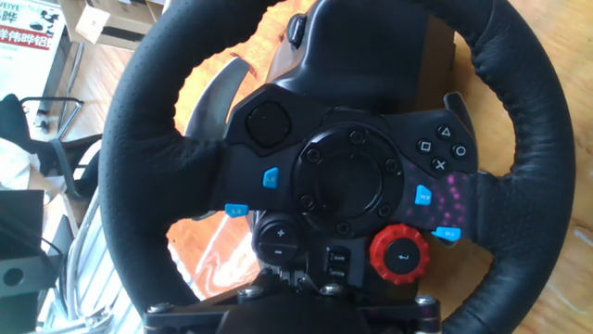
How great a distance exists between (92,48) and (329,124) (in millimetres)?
2704

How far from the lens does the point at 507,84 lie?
0.804 ft

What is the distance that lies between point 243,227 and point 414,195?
13.58 inches

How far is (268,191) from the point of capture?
241 mm

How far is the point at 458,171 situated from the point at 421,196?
2.6 centimetres

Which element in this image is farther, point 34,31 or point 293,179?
point 34,31

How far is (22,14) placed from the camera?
2.405 m

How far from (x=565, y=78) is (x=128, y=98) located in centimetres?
31.4

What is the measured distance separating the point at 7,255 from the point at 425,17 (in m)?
0.971

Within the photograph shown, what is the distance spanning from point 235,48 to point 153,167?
1.206ft

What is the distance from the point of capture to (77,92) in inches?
104.96

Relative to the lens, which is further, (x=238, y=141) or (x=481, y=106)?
(x=481, y=106)

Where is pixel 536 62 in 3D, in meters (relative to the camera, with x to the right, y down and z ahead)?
(0.134, -0.057, 0.239)

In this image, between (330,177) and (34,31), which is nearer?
(330,177)

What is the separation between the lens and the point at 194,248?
61.3cm

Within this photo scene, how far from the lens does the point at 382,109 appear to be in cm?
31.1

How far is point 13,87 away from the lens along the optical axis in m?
2.689

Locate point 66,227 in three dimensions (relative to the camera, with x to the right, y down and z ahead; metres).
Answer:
(-0.572, 0.158, 1.034)

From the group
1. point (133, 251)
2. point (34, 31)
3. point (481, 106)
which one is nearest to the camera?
point (133, 251)

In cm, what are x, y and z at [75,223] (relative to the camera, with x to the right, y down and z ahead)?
(-55.2, 14.7, 103.8)

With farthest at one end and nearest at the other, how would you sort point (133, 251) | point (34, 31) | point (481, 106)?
point (34, 31), point (481, 106), point (133, 251)

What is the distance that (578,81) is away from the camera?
0.319 m

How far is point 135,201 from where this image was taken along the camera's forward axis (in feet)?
0.729
